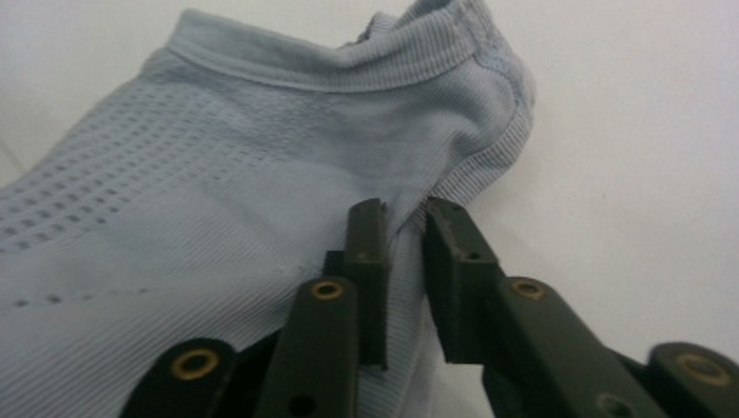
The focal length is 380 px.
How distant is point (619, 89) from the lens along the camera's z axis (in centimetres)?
15.4

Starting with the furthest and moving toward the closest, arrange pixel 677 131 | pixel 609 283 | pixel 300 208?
pixel 677 131 → pixel 609 283 → pixel 300 208

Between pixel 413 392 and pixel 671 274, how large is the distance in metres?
0.098

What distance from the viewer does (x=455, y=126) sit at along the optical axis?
9.8cm

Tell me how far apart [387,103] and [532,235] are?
0.228 feet

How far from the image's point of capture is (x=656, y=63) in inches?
6.31

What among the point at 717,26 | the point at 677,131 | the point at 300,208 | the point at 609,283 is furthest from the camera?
the point at 717,26

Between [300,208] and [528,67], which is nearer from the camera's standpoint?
[300,208]

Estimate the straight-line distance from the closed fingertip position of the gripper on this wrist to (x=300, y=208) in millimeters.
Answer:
32

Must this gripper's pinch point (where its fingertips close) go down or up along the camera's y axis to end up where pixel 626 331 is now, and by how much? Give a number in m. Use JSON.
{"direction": "down", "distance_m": 0.032}

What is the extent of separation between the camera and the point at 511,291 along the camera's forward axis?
0.066 meters

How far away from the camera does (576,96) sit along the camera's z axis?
15.3 cm

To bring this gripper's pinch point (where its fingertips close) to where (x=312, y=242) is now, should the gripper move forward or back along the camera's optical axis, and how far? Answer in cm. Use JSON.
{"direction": "back", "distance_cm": 2.2}

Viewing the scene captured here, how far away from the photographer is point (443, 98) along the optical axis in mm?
100

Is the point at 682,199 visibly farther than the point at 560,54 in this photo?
No

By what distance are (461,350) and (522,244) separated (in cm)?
6.7

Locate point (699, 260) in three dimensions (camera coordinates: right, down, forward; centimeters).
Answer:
(11.1, 1.8, 12.6)

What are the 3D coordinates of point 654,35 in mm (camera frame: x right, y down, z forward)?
(127, -76, 166)

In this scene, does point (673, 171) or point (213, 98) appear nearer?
point (213, 98)

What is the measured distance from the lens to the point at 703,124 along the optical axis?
0.148m

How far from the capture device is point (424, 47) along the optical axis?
9.9 cm

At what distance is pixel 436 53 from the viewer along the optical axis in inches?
3.92

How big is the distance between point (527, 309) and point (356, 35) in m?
0.140

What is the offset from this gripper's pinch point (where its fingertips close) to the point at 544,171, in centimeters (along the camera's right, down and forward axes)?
(5.6, -2.0, 2.7)

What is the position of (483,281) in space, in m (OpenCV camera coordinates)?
(0.022, 0.014, 0.071)

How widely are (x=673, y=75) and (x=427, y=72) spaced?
0.128 metres
